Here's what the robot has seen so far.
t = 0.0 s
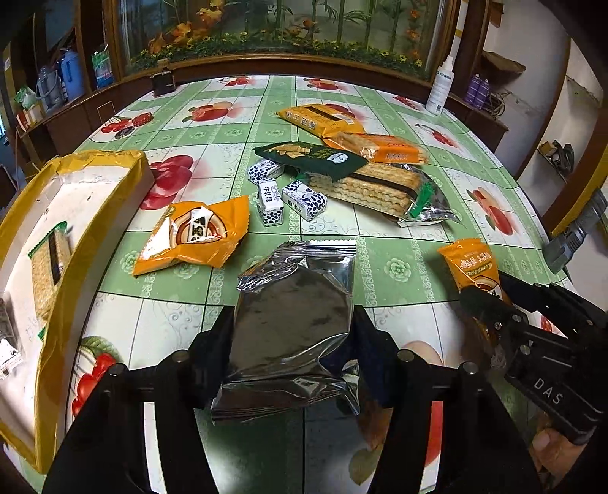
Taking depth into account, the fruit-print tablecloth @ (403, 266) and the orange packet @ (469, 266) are 5 cm apart.
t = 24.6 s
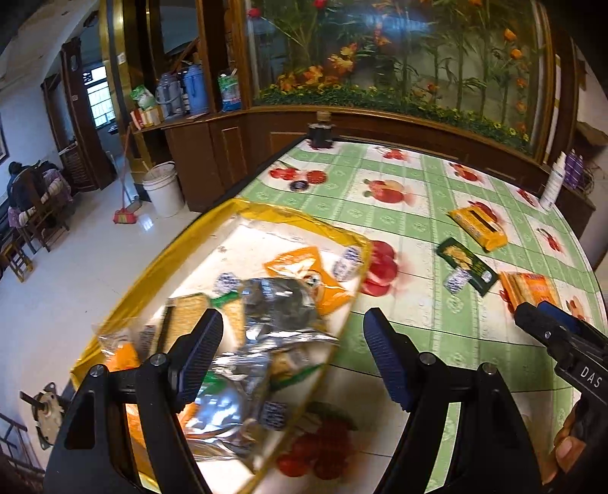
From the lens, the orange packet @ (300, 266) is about 24 cm away.
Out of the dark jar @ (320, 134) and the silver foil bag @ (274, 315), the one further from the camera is the dark jar.
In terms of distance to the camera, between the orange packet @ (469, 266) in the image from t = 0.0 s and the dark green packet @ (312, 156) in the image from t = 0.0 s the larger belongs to the dark green packet.
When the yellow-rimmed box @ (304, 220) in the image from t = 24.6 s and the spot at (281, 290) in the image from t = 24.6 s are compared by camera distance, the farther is the yellow-rimmed box @ (304, 220) in the image from t = 24.6 s.
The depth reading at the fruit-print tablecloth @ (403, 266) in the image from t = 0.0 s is 16 cm.
